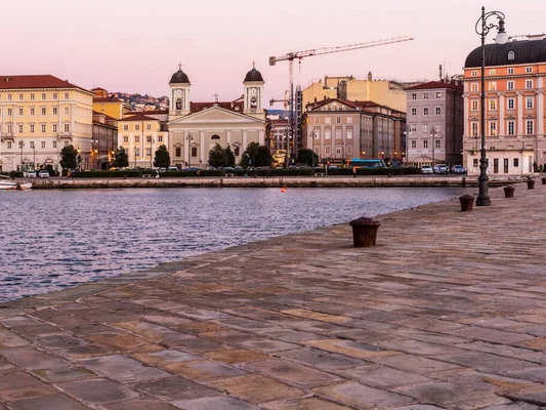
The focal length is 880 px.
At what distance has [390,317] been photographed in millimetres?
8793

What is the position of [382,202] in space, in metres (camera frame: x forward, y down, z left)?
(66.39, -0.19, -8.27)

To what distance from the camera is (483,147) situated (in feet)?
107

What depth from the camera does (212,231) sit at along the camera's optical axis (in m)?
38.0

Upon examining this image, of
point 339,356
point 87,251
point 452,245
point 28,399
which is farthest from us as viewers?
point 87,251

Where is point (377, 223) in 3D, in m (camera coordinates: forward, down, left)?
(16.72, 0.36, -1.98)

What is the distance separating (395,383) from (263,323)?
8.39 ft

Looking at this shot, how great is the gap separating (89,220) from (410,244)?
32.3m

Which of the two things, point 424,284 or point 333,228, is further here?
point 333,228

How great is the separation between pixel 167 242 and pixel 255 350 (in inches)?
990

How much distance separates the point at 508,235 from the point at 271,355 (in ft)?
41.8

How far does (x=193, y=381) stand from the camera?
20.4 feet

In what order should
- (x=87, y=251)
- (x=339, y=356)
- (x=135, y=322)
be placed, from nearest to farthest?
1. (x=339, y=356)
2. (x=135, y=322)
3. (x=87, y=251)

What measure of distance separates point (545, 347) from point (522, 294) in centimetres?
300

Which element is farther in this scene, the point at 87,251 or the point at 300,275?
the point at 87,251

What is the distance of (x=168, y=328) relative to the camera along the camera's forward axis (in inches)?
326

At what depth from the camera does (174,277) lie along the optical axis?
41.0ft

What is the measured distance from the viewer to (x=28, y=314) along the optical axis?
29.9 ft

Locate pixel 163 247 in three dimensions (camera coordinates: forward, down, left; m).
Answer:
(29.85, 1.45, 3.73)

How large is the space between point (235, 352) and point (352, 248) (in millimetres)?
9465

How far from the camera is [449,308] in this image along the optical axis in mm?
9343

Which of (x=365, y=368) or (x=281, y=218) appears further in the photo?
(x=281, y=218)

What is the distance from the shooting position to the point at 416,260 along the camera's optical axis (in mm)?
14053
